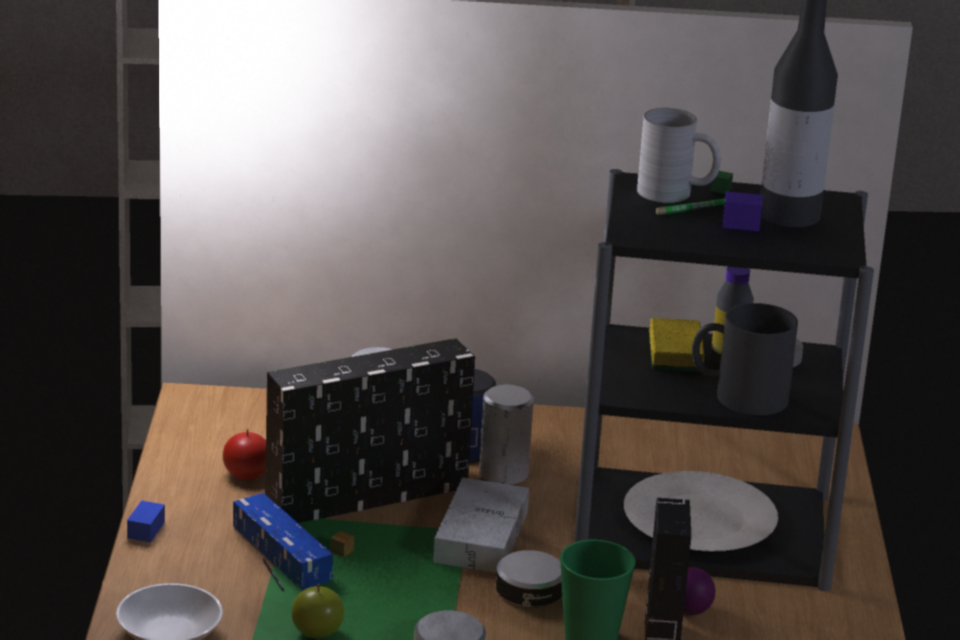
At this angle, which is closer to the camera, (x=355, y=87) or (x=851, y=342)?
(x=851, y=342)

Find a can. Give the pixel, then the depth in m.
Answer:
[506,434], 3.300 m

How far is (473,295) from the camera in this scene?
3.54 meters

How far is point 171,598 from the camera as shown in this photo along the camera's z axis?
3.03m

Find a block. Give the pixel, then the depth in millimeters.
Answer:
(145,521), 3163 millimeters

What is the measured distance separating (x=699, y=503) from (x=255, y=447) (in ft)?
1.92

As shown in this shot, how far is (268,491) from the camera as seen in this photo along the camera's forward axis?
3.24 meters

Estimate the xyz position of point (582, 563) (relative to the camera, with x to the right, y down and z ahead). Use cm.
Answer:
(12.3, 29.2, 301.9)

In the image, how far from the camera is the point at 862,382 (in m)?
3.58

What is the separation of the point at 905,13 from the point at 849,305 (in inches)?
125.92

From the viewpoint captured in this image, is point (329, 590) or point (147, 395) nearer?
point (329, 590)

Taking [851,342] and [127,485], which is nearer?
[851,342]

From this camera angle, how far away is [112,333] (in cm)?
567.6

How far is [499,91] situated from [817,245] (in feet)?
1.92

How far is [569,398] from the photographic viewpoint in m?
3.61

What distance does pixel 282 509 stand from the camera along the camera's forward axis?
3206mm

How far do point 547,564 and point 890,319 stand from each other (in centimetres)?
299.0

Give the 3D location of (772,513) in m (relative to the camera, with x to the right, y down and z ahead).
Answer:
(0.378, 0.250, 3.260)

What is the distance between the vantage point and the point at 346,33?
337.1 centimetres
